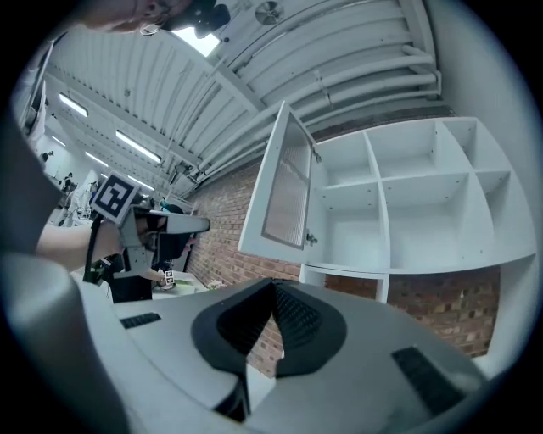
(1) In terms of distance from the camera, does point (188, 169) exceed point (254, 224)?
Solution: Yep.
(2) In terms of distance from the camera, does point (220, 105) exceed point (281, 258)?
Solution: Yep.
(3) In terms of distance from the camera, does point (159, 179) exceed point (355, 279)?
Solution: Yep.
(4) the depth at point (288, 273)?
Solution: Around 81.9 cm.
(5) Point (254, 224) is how far from point (220, 105)?
Solution: Around 195.5 cm.
